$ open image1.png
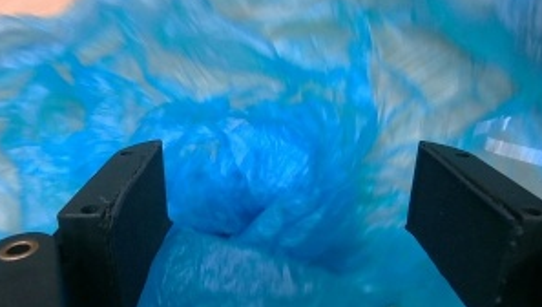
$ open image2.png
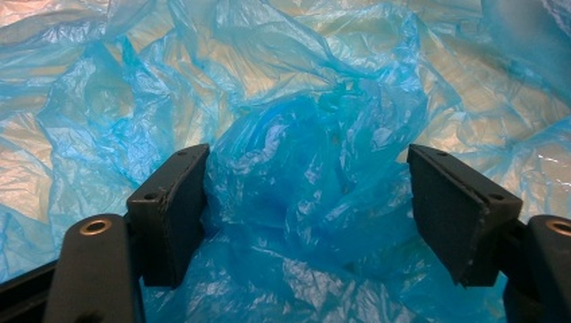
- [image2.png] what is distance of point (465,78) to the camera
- ~14.0 cm
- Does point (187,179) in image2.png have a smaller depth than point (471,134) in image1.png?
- Yes
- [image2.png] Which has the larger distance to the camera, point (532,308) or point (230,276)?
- Point (230,276)
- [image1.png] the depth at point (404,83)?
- ~17.6 cm
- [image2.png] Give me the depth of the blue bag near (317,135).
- ~10.1 cm
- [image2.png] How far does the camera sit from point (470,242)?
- ~7.4 cm
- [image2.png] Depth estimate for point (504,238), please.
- ~7.0 cm
